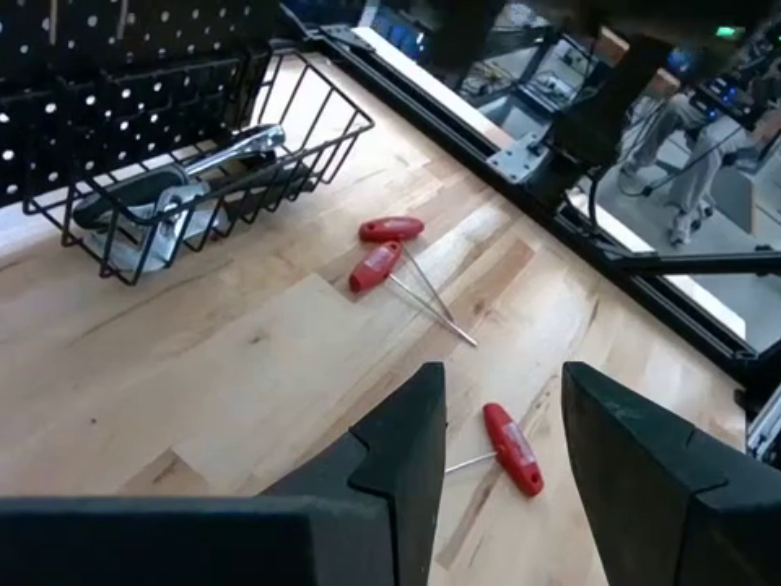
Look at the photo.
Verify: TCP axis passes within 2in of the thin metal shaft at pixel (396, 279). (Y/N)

N

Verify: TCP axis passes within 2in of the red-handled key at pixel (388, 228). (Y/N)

N

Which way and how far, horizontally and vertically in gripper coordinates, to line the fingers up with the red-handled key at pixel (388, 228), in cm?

8.4cm left and 5.6cm down

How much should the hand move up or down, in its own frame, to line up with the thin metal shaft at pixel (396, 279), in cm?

9.6cm down

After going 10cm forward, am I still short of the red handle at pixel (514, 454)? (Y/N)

Y

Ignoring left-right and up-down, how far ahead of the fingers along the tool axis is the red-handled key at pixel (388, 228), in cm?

40.6cm

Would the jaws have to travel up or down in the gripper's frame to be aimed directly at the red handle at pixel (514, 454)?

down

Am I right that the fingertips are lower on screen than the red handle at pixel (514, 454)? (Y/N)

N

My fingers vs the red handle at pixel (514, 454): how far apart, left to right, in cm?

2.9cm right

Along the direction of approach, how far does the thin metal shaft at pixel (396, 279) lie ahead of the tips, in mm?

369mm

